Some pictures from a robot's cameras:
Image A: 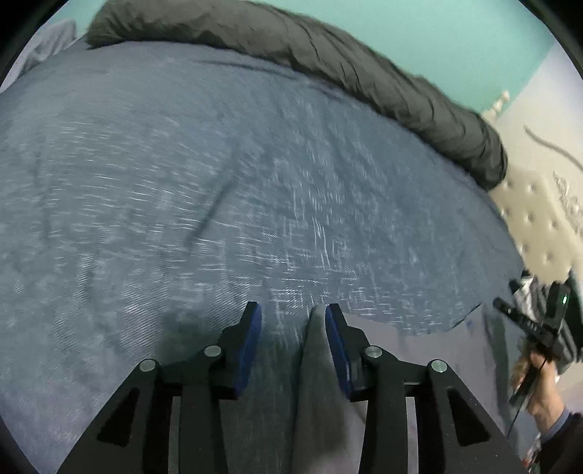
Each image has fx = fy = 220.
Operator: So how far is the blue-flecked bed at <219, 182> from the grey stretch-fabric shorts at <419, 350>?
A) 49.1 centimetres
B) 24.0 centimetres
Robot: B) 24.0 centimetres
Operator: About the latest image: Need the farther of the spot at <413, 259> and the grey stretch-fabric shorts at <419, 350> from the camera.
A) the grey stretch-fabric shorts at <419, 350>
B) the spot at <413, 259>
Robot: B) the spot at <413, 259>
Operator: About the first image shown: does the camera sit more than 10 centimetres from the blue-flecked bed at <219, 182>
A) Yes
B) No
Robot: A) Yes
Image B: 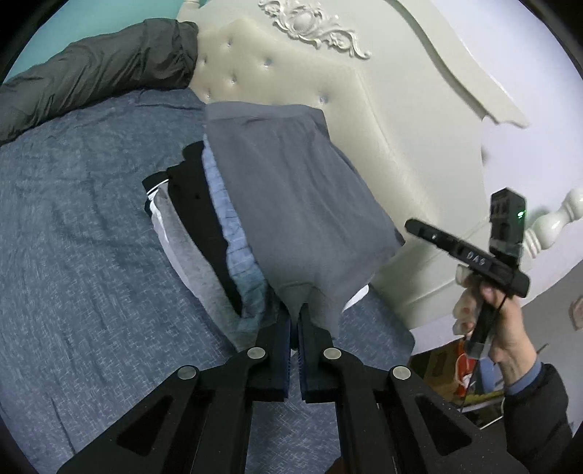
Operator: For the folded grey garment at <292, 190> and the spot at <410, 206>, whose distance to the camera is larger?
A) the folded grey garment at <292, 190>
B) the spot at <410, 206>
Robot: B) the spot at <410, 206>
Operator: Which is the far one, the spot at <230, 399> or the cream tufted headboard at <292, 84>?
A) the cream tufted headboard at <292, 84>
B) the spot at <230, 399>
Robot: A) the cream tufted headboard at <292, 84>
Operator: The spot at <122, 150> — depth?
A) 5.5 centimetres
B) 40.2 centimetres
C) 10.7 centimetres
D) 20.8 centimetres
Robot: B) 40.2 centimetres
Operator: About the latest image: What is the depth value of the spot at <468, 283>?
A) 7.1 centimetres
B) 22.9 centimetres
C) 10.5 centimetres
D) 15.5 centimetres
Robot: B) 22.9 centimetres
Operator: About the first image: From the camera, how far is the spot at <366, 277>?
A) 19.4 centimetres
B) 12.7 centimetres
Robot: A) 19.4 centimetres
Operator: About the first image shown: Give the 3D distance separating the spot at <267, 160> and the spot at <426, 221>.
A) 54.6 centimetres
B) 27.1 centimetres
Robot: B) 27.1 centimetres
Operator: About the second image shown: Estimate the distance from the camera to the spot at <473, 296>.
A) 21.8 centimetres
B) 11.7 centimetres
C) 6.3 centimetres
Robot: A) 21.8 centimetres
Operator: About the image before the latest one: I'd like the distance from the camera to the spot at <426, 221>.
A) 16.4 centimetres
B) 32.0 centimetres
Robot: B) 32.0 centimetres
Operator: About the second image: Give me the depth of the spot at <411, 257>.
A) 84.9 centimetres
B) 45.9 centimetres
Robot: B) 45.9 centimetres
